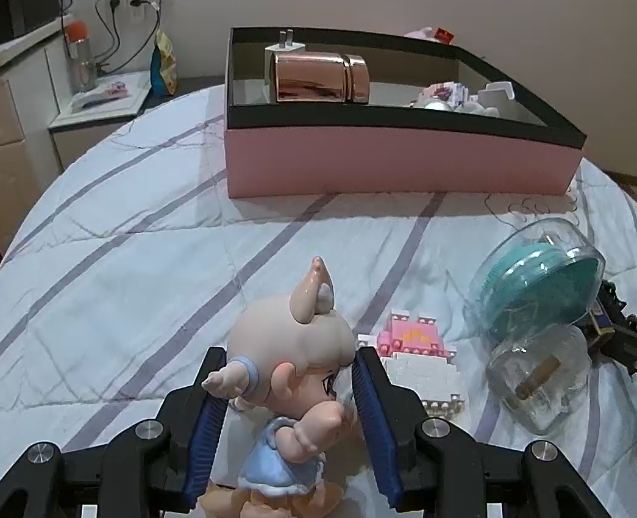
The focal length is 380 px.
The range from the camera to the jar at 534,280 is 142 mm.
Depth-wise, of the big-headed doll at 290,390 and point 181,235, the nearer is the big-headed doll at 290,390.
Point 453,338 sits 160 mm from the camera.
